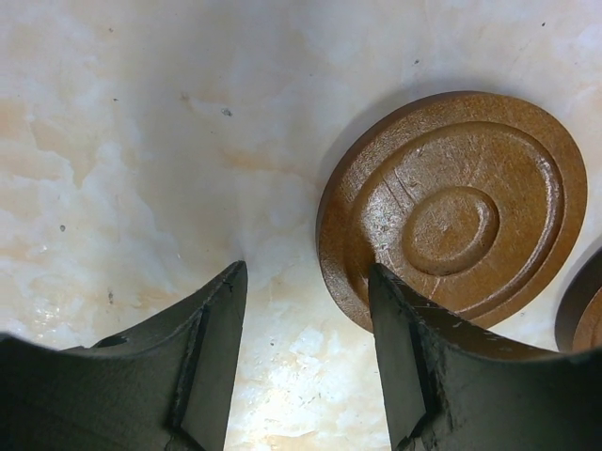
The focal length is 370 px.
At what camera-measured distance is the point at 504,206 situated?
146mm

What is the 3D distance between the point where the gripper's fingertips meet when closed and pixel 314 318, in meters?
0.030

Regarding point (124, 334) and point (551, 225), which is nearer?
point (124, 334)

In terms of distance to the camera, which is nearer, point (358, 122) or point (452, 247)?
point (358, 122)

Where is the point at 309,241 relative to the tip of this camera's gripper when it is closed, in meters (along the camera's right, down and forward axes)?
(0.001, -0.013, 0.002)

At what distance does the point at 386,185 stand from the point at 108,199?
0.103 meters

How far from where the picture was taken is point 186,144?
13.0 centimetres

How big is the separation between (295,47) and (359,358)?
143 millimetres

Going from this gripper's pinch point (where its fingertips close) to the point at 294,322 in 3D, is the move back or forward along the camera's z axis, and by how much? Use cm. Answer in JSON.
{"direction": "forward", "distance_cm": 2.0}

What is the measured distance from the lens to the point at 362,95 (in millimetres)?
129

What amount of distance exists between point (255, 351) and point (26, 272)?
0.101 m

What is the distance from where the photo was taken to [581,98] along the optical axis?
137 millimetres

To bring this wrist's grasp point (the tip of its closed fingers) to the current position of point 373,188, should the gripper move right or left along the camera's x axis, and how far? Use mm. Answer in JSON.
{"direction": "right", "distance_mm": 24}

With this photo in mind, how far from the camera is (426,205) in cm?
14.4

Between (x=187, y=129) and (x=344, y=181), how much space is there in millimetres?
58

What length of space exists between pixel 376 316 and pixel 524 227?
75 mm

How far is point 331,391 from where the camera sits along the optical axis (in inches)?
7.51

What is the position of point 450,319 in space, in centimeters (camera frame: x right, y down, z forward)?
(3.5, 2.3, 8.9)

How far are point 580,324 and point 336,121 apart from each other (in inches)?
6.06

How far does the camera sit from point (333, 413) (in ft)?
0.652

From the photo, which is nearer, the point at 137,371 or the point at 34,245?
the point at 137,371

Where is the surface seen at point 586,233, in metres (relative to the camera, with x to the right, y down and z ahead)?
(0.127, 0.003, 0.164)

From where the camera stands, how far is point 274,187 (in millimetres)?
140

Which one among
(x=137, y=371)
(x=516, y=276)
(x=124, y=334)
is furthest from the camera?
(x=516, y=276)

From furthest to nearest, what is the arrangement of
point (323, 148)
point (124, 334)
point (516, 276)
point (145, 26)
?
1. point (516, 276)
2. point (323, 148)
3. point (145, 26)
4. point (124, 334)

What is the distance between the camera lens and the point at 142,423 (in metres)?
0.062

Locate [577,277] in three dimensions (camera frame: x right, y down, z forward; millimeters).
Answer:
(131, 25, 175)
